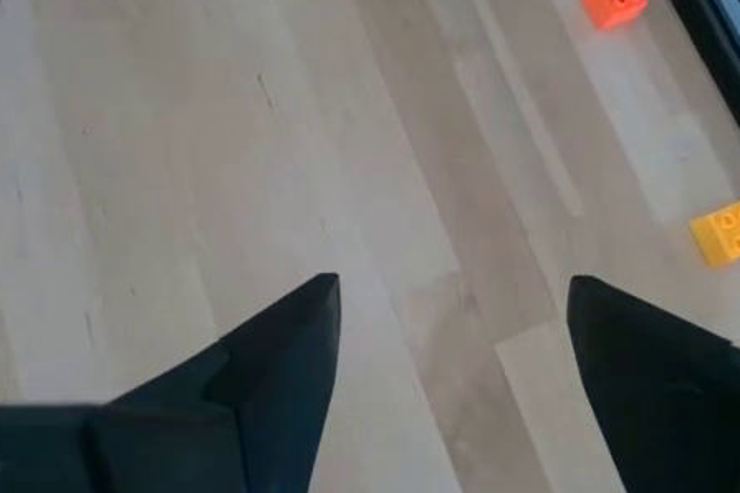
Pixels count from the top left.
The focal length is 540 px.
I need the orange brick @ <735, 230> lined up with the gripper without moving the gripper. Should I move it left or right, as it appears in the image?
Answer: left
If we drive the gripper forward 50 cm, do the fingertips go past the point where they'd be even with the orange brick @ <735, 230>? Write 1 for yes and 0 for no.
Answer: 1
